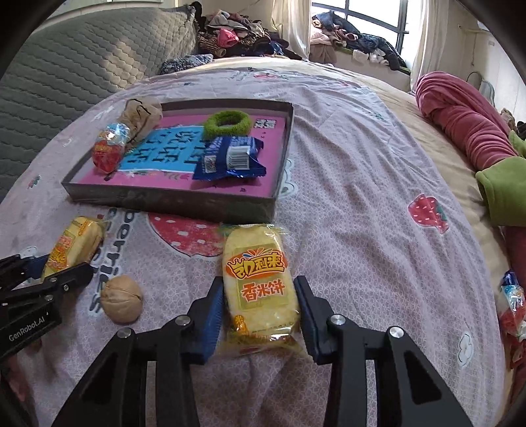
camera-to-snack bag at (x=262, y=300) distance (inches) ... 4
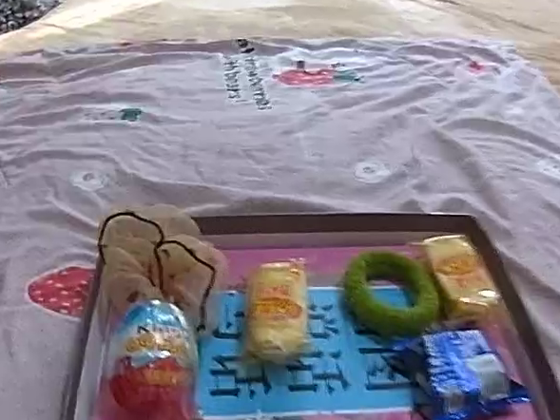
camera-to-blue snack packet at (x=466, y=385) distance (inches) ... 13
